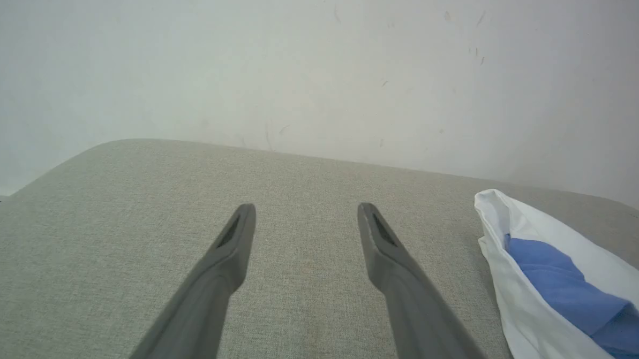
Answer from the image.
From where the picture was taken, the garment @ (542, 266) is about 210 millimeters away.
The segment joining point (263, 341) and the garment @ (542, 266) has a length of 235 millimeters.
Of the two, point (49, 189) and point (263, 341), the one nearest the camera is point (263, 341).
From where the picture was taken, point (316, 128) is about 634 millimeters away.
The depth of point (566, 30) is 512 millimeters.
The distance from the camera to point (36, 154) comes out to 643 millimeters.
The actual distance between point (316, 128) and point (605, 136) is close to 687 millimeters.
